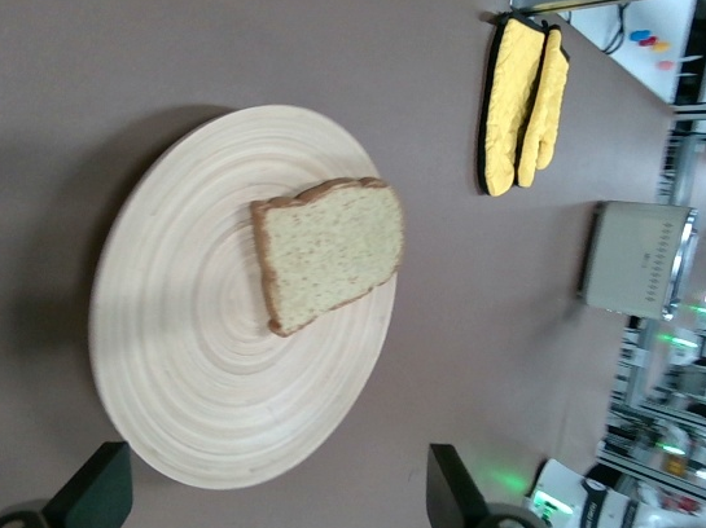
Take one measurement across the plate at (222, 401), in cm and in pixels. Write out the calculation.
Actual size: about 29.5 cm
Edges: (181, 480), (305, 109)
Apparent size = sqrt((305 - 181)^2 + (480 - 109)^2) = 391 px
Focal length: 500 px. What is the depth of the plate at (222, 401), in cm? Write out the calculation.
Depth = focal length * actual size / apparent size = 500 * 29.5 / 391 = 37.7 cm
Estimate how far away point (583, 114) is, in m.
0.977
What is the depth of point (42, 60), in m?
0.278
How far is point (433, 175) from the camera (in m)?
0.606
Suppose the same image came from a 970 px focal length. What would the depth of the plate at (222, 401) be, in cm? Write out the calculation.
Depth = focal length * actual size / apparent size = 970 * 29.5 / 391 = 73.2 cm
